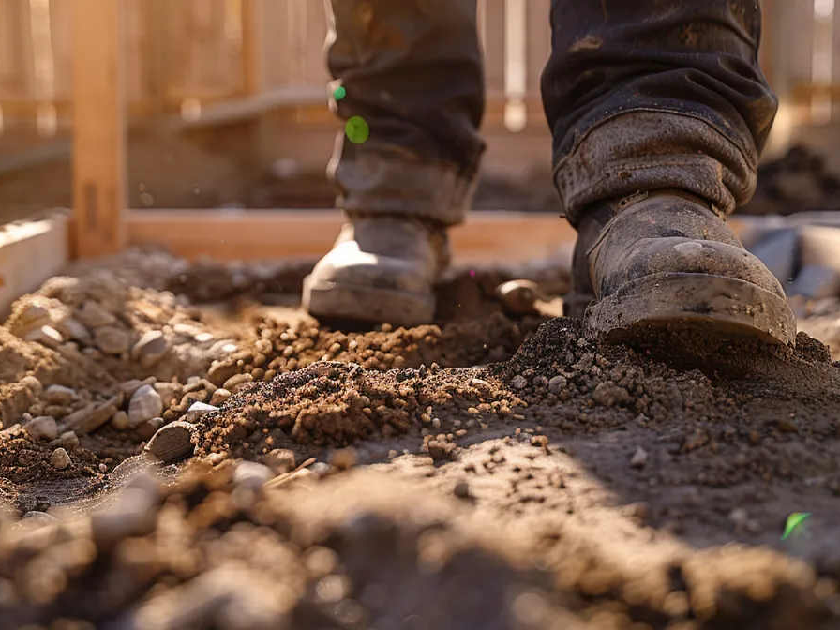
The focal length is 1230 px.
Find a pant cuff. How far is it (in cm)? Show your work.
Location: (654, 161)
Opposite edges: (555, 167), (757, 158)
Span in the image = sqrt((757 - 555)^2 + (167 - 158)^2) = 202 px
Real span: about 13.3 cm
Depth = focal length * real span / span in the image = 1230 * 13.3 / 202 = 81.0 cm
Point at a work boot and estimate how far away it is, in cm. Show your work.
Location: (671, 274)
Opposite edges: (576, 247), (792, 311)
Span in the image = sqrt((792 - 576)^2 + (311 - 247)^2) = 225 px
Real span: about 12.6 cm
Depth = focal length * real span / span in the image = 1230 * 12.6 / 225 = 68.9 cm
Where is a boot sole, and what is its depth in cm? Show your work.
Location: (689, 311)
Opposite edges: (585, 313), (792, 311)
Span in the image = sqrt((792 - 585)^2 + (313 - 311)^2) = 207 px
Real span: about 11.2 cm
Depth = focal length * real span / span in the image = 1230 * 11.2 / 207 = 66.6 cm
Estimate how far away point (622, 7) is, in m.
0.850
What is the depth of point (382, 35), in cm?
105.5
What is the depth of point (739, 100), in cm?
83.3
